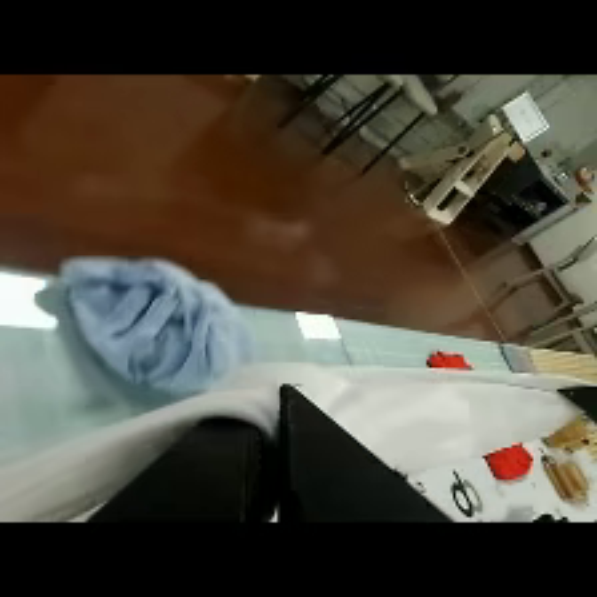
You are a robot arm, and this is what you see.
Which of these is closer to the viewer: the spot at (x=382, y=345) or the spot at (x=57, y=441)? Answer in a sentence.
Answer:
Of the spot at (x=382, y=345) and the spot at (x=57, y=441), the one in front from the camera's view is the spot at (x=57, y=441).
Is the spot at (x=502, y=350) farther from the camera than the spot at (x=147, y=342), or is it the other way around? Answer in a sentence.
Answer:
Between the spot at (x=502, y=350) and the spot at (x=147, y=342), the one lying at greater depth is the spot at (x=502, y=350).
What is the distance between the camera and the spot at (x=134, y=409)? Answer in a sentence.
Answer:
The camera is separated from the spot at (x=134, y=409) by 0.684 m.
Estimate depth: the spot at (x=187, y=315). Answer in a sentence.
Answer:
Relative to the camera, the spot at (x=187, y=315) sits at a depth of 0.674 m.
What's the depth of the spot at (x=273, y=342) in this frame? Answer in a sentence.
Answer:
Along the camera's viewing axis, the spot at (x=273, y=342) is 0.939 m out.
Please estimate how far the spot at (x=134, y=409) lies from the spot at (x=382, y=345). Answer in a sentence.
Answer:
In the real scene, the spot at (x=134, y=409) and the spot at (x=382, y=345) are separated by 0.632 m, point to point.
